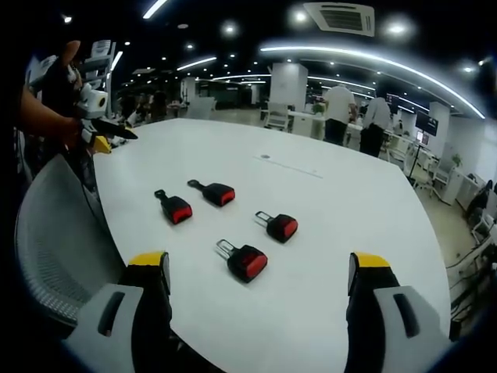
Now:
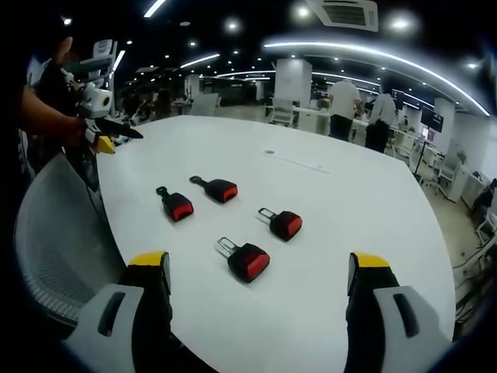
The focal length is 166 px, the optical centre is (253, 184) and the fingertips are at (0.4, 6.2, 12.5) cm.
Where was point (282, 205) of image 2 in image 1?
[278, 208]
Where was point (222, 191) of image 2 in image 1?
[219, 195]
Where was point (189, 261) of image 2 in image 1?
[188, 262]
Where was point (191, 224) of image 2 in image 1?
[189, 226]
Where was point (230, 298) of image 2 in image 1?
[229, 298]
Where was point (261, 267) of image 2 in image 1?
[259, 267]
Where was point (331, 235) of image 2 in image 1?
[326, 237]
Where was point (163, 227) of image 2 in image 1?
[162, 230]
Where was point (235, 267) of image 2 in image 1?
[234, 268]
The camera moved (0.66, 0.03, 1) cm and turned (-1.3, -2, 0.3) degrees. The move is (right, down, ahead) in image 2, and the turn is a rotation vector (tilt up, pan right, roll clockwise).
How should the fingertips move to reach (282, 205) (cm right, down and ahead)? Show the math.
Same point in image 1: (278, 208)
Lens distortion: small
Without the rotation = (278, 208) rotated by (1.3, 2, -0.3) degrees = (284, 204)
Shift in x = 284 - 282 = 2 px, too small to triangulate
Depth: about 37.1 cm
Right of the camera: about 6.7 cm
Down from the camera: about 4.8 cm
From the fingertips = (right, down, depth) - fingertips = (6.7, 4.8, 37.1) - (0.4, 6.2, 12.5) = (6.3, -1.4, 24.6) cm
Is that point where the fingertips would close? no
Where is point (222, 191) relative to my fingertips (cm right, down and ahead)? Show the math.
Same point in image 1: (219, 195)
Lens distortion: small
Without the rotation = (219, 195) rotated by (1.3, 2, -0.3) degrees = (225, 191)
Shift in x = 225 - 222 = 3 px, too small to triangulate
Depth: about 36.3 cm
Right of the camera: about -6.8 cm
Down from the camera: about 1.7 cm
From the fingertips = (right, down, depth) - fingertips = (-6.8, 1.7, 36.3) - (0.4, 6.2, 12.5) = (-7.2, -4.5, 23.8) cm
Is that point where the fingertips would close? no
